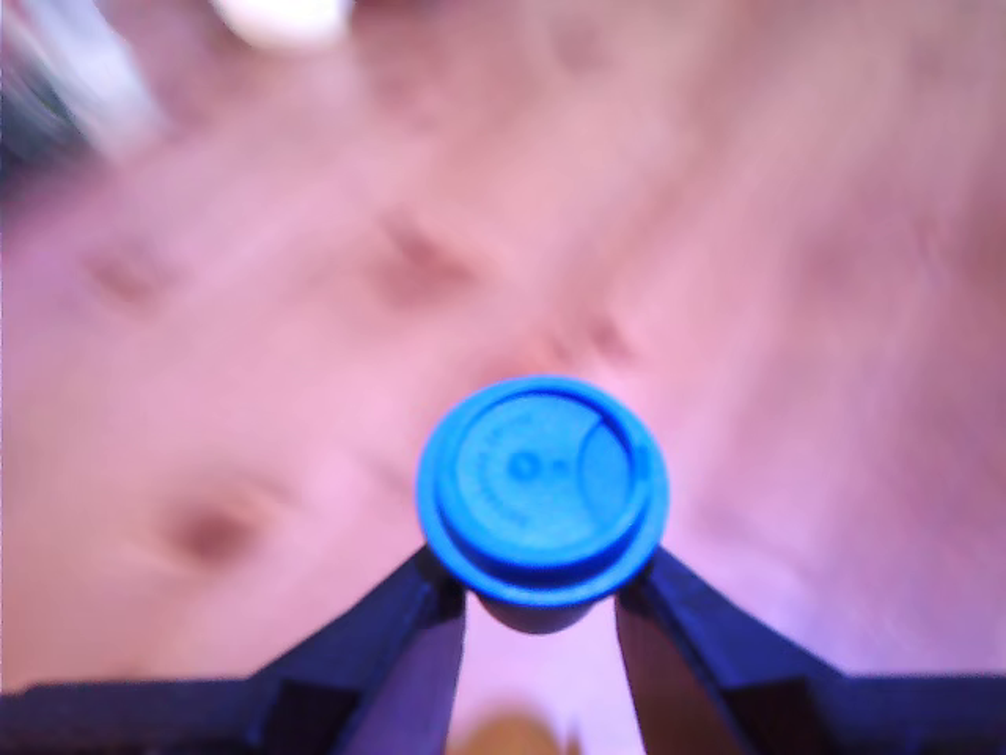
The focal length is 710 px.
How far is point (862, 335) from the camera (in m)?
0.241
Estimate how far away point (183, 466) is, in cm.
23.5
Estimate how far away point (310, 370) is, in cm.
25.7
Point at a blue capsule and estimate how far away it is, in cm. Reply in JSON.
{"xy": [541, 489], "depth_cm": 9.5}
